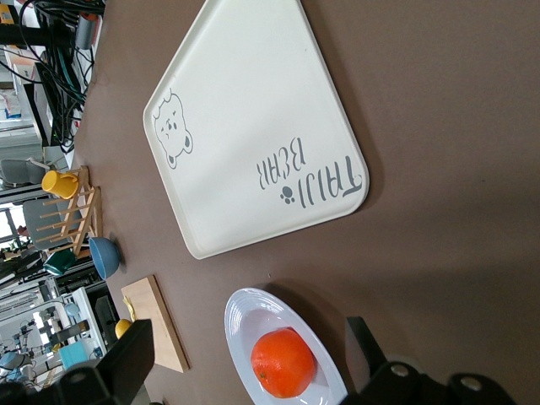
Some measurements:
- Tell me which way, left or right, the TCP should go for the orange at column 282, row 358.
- Right.
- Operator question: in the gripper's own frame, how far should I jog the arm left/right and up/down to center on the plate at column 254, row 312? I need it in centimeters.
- Left by 1.0 cm, down by 10.9 cm.
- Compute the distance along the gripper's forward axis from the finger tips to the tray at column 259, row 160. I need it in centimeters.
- 21.3 cm.
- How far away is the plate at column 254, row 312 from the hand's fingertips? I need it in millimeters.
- 267 mm.
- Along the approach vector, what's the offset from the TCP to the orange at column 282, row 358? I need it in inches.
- 7.0 in.
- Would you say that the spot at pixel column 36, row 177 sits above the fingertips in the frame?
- Yes.
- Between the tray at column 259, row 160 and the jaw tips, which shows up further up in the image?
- The tray at column 259, row 160.
